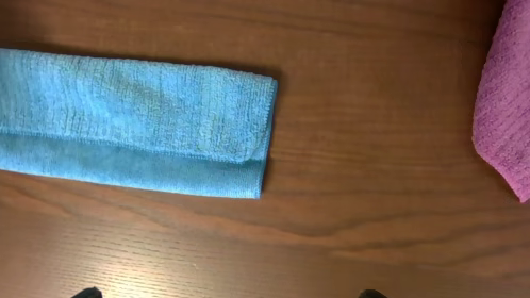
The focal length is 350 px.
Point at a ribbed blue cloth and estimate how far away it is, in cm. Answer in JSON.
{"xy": [125, 122], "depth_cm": 30.8}
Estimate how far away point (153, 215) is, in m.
0.33
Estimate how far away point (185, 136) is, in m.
0.30
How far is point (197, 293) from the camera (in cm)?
32.5
